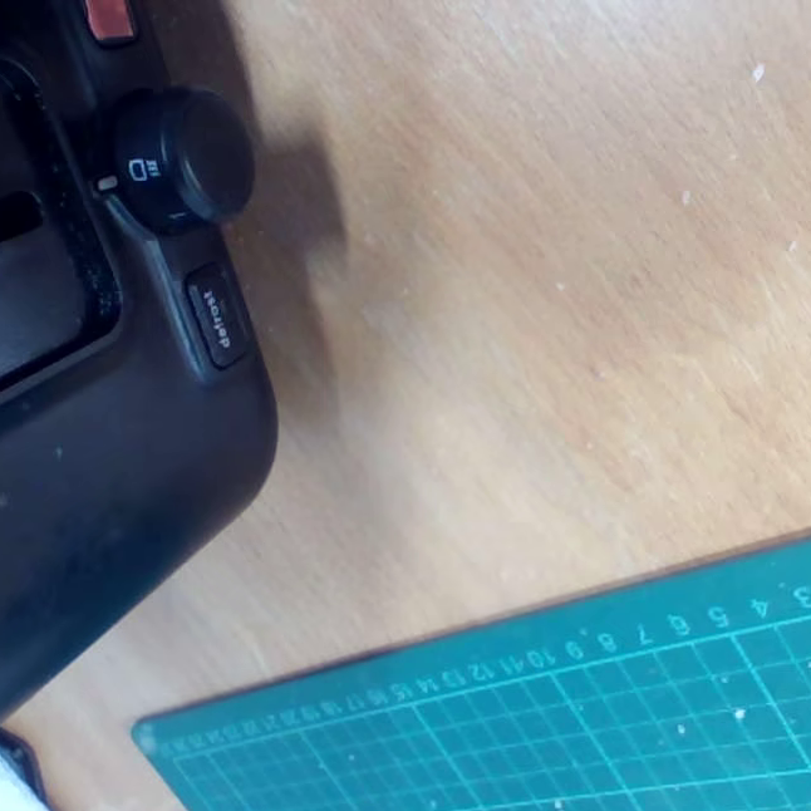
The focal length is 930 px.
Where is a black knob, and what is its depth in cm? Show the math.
Location: (185, 155)
Edges: (116, 169), (251, 147)
Apparent size = sqrt((251 - 116)^2 + (169 - 147)^2) = 137 px
Real size ≈ 3.6 cm
Distance from the camera = focal length * real size / apparent size = 930 * 3.6 / 137 = 24.4 cm
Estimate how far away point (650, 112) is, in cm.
24.3
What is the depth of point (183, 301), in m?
0.26
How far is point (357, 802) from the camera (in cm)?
45.2
